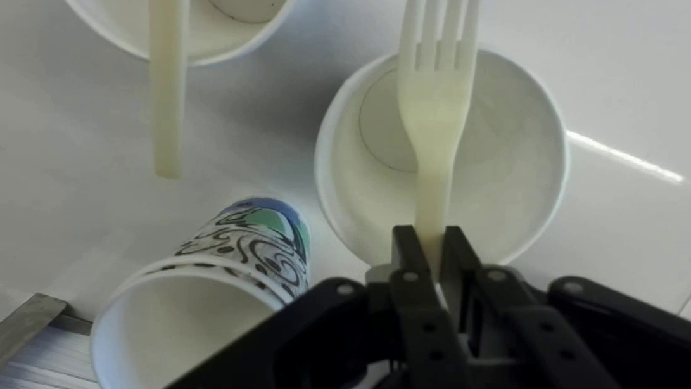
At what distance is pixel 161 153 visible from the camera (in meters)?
0.161

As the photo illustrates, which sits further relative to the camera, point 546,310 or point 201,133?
point 201,133

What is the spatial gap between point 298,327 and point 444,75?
0.290ft

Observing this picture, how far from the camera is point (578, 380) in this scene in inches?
3.17

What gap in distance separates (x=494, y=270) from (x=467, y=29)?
0.235 ft

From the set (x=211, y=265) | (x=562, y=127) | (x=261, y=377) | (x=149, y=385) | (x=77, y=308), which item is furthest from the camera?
(x=77, y=308)

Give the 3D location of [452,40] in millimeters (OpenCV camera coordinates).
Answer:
(32, -46, 140)

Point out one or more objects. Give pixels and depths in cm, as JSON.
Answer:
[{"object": "straight cream plastic utensil", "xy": [167, 73], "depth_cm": 14.8}]

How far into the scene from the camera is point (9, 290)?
321mm

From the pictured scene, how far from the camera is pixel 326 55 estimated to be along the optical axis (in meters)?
0.261

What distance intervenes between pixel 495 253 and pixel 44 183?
0.901 feet

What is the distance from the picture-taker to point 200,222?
0.298 metres

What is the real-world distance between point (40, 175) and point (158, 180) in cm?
7.5

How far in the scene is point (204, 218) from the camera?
11.69 inches

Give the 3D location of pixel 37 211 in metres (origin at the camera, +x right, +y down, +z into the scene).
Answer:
(-0.198, 0.011, 0.300)

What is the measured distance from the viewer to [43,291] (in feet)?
1.052

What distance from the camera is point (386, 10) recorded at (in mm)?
252

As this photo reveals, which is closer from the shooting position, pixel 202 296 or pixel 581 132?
pixel 202 296
